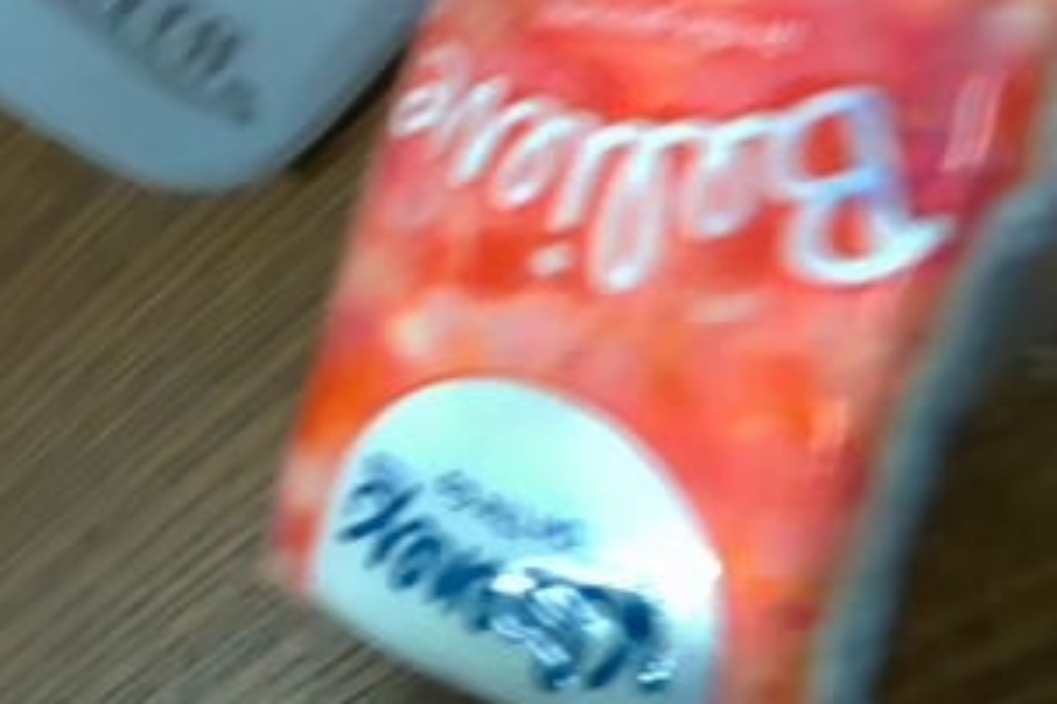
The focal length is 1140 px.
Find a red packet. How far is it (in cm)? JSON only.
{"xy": [792, 141], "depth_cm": 7.3}
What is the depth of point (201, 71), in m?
0.124
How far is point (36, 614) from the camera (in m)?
0.159
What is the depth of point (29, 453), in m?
0.163
